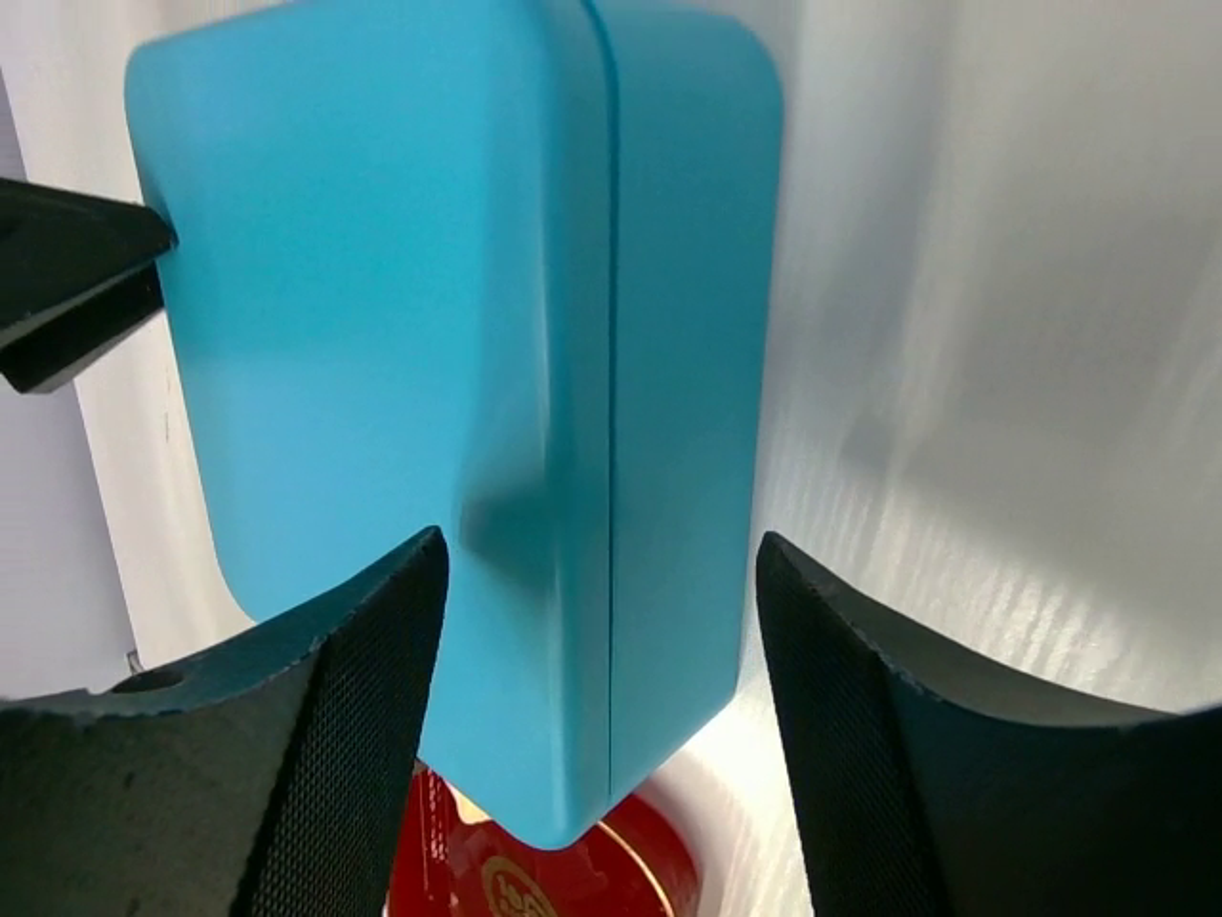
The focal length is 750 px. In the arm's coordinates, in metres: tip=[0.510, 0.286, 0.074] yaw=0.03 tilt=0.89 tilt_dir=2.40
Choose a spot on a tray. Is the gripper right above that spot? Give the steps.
Tray: at (554, 870)
Going straight down, the gripper lands at: (599, 547)
Error right in the image ≈ -0.077 m
Error up in the image ≈ -0.179 m
Image right, in the arm's axes = (cos(yaw), sin(yaw)) = (cos(0.03), sin(0.03)) = (1.000, 0.030)
Image up, in the arm's axes = (-sin(yaw), cos(yaw)) = (-0.030, 1.000)
Move = error right × image right + error up × image up = -0.077 × (1.000, 0.030) + (-0.179) × (-0.030, 1.000) = (-0.072, -0.181) m
Target = tip + move = (0.510, 0.286) + (-0.072, -0.181) = (0.438, 0.105) m
Distance to move = √((-0.072)² + (-0.181)²) = 0.195 m
Lined up (within 0.02 m)? 0.195 ≥ 0.02, so no
